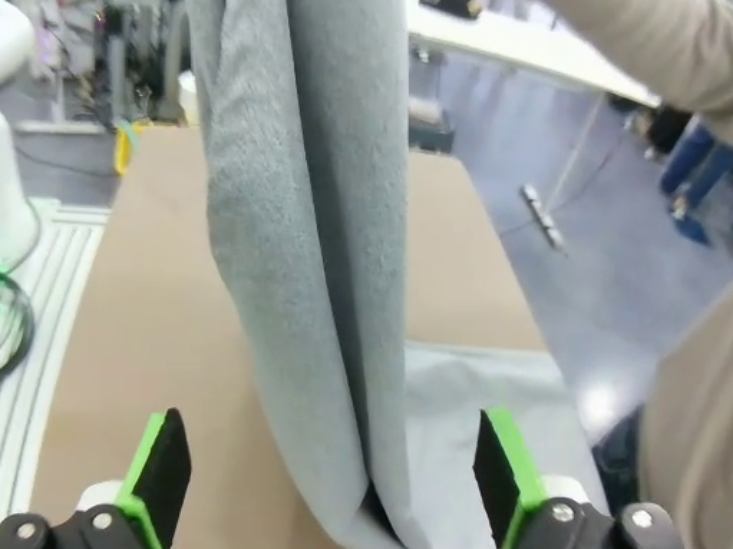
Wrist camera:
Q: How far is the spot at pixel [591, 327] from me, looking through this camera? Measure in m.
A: Around 2.06 m.
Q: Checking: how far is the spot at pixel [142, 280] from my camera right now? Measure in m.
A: Around 0.60 m.
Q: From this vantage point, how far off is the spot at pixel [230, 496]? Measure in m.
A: Around 0.43 m.
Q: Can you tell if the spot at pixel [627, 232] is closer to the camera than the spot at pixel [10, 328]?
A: No.
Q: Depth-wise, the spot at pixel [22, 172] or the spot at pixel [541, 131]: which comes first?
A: The spot at pixel [22, 172].
